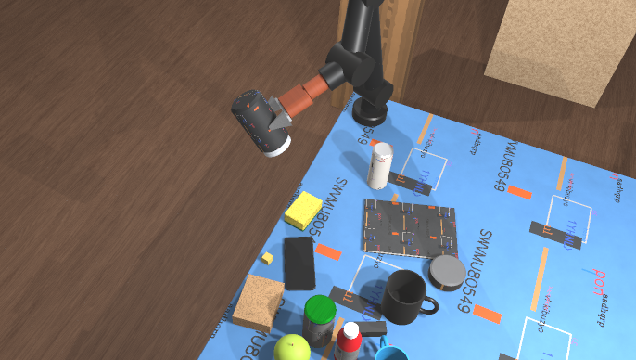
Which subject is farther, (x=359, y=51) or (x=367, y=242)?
(x=367, y=242)

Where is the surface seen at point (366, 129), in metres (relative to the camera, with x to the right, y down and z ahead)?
(0.141, -0.146, 1.758)

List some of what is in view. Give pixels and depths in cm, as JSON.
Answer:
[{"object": "sponge", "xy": [302, 211], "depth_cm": 151.4}, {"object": "jar", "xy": [260, 122], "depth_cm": 136.8}, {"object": "bottle", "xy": [348, 345], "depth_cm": 122.8}, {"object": "phone", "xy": [299, 263], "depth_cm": 144.7}]

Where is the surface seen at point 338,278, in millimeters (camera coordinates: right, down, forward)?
(49, 232, 1437)

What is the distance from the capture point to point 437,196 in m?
1.614

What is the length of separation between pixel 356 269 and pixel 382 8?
4.403 feet

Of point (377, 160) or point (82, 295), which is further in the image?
point (82, 295)

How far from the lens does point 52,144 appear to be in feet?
8.802

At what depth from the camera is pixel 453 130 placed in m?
1.775

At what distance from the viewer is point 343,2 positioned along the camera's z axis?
8.164 ft

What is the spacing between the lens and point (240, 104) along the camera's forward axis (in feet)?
4.482

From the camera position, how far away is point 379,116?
1745 mm

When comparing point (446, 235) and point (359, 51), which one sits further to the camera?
point (446, 235)

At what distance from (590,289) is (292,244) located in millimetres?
715

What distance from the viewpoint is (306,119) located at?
2.873 m

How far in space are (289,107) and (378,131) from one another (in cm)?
44.7

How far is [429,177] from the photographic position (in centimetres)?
165.4

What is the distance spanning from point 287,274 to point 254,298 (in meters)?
0.112
